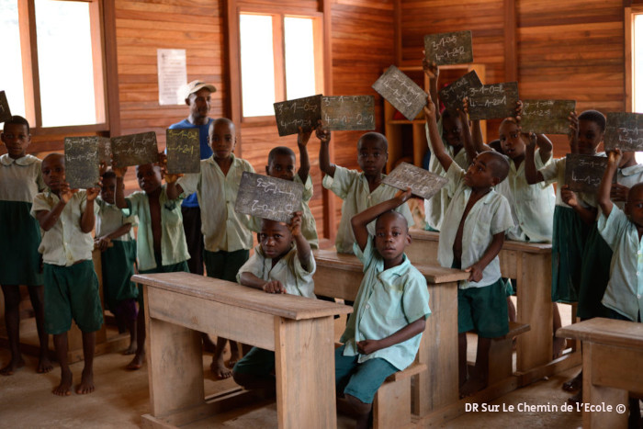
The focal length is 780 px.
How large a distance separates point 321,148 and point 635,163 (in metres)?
1.52

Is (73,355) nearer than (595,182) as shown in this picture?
No

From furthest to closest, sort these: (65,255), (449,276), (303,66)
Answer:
1. (303,66)
2. (65,255)
3. (449,276)

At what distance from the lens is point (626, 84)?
22.5ft

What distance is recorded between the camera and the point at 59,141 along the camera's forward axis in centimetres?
543

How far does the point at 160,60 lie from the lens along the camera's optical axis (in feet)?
19.9

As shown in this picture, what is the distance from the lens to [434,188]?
3.32m

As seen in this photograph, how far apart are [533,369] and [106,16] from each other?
3805 mm

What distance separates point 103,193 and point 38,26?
5.67ft

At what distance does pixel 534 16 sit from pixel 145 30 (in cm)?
367

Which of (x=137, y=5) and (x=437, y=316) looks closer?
(x=437, y=316)

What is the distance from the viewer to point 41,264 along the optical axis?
4500 millimetres

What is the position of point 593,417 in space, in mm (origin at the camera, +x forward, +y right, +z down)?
(2705, 942, 702)

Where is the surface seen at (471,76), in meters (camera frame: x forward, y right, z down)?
(4.13, 0.79, -0.73)

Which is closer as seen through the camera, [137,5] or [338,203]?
[137,5]

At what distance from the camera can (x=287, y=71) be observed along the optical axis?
740 centimetres

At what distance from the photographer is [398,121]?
8.02 metres

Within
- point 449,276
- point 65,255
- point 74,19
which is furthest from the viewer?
point 74,19

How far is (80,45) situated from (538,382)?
12.9 ft

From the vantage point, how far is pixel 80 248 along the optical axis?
403 centimetres

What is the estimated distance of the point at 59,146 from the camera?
5434mm

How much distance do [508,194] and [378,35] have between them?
14.2 feet

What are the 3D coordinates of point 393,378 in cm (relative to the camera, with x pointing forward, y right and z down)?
(307, 28, 64)
